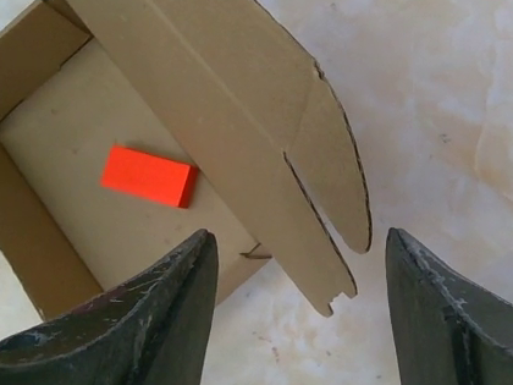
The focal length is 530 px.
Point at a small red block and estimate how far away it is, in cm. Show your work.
Location: (148, 176)
Edge pixels: (107, 165), (192, 188)
Size in pixels = √((192 − 107)² + (188 − 165)²) = 88 px
Real size ≈ 5.2 cm
Depth = focal length × real size / size in pixels = 530 × 5.2 / 88 = 31.3 cm
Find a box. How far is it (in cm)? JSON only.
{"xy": [148, 62], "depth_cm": 22.3}
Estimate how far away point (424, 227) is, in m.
0.284
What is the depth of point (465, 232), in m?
0.281
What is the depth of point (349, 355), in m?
0.280
